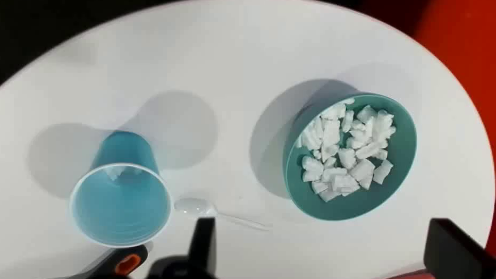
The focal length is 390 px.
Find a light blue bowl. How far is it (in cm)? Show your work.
Position in the image: (343, 208)
Opposite edges: (284, 168), (415, 146)
Span in pixels = √((415 - 284)² + (168 - 146)²) = 133 px
Physical span ≈ 16.6 cm
Distance = focal length · physical span / span in pixels = 390 · 16.6 / 133 = 48.7 cm
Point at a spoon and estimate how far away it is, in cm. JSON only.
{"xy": [194, 206], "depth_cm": 52.5}
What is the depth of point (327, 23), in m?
0.443
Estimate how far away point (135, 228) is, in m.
0.408
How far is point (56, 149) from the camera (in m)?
0.443
